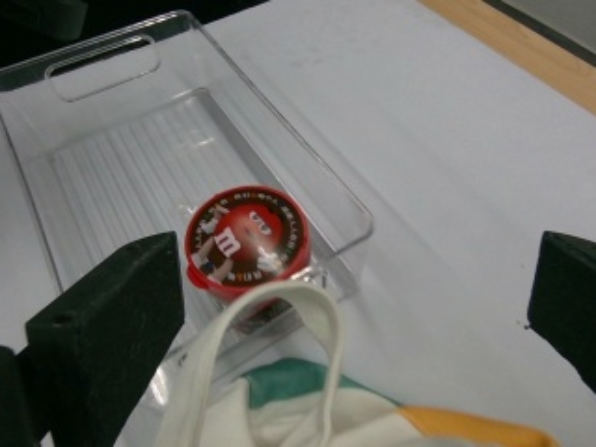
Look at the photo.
the can at 248,243 depth - 21 cm
the spot at pixel 205,349 camera distance - 16 cm
the spot at pixel 377,166 depth (from camera) - 33 cm
the spot at pixel 125,231-the spot at pixel 216,142 closer to camera - the spot at pixel 125,231
the spot at pixel 112,94 farther than the spot at pixel 414,267 by - 12 cm
the spot at pixel 522,328 depth estimate - 25 cm
